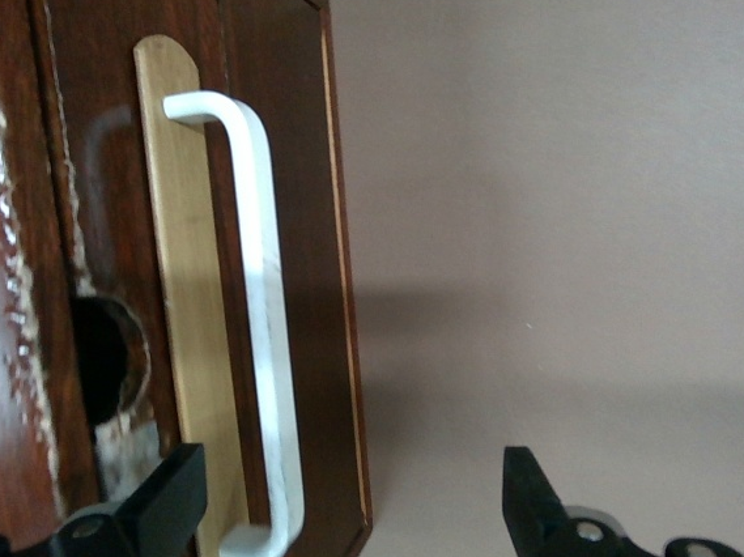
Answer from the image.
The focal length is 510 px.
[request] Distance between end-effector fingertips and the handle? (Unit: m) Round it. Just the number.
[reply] 0.05
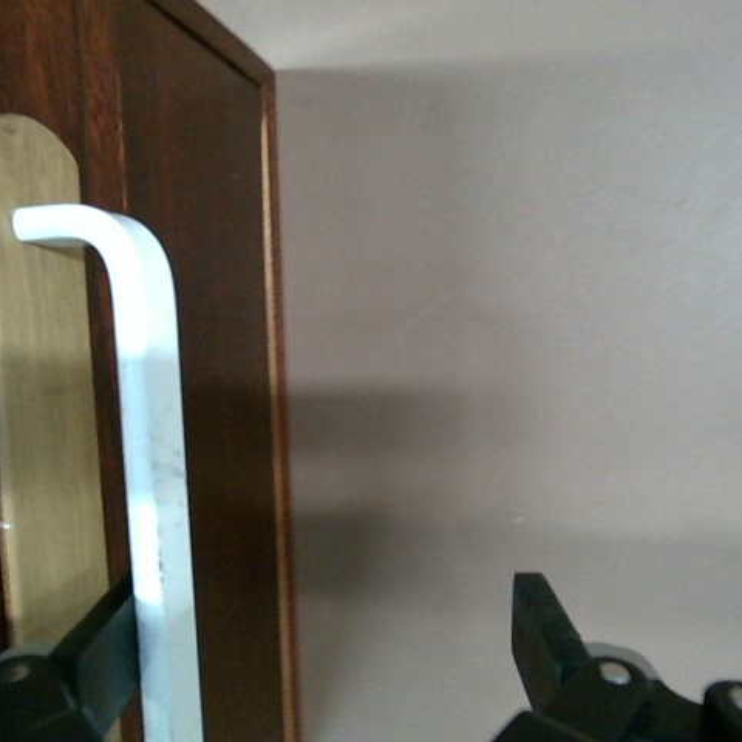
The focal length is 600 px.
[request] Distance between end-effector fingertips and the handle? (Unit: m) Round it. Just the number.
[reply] 0.09
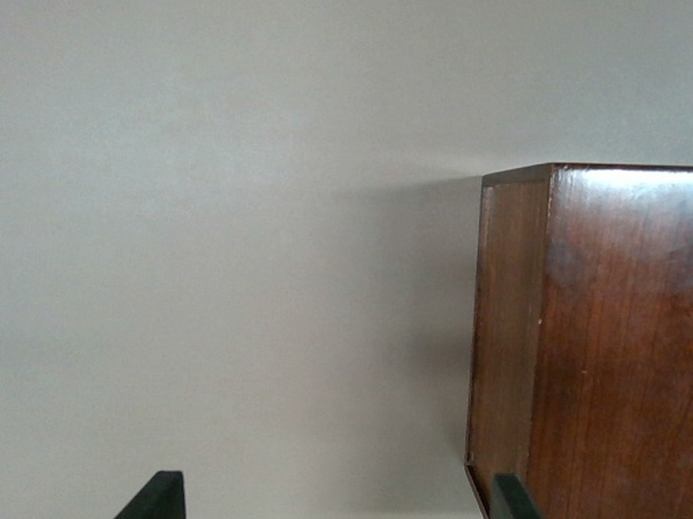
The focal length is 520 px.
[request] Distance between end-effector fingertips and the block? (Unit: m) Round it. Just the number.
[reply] 0.31
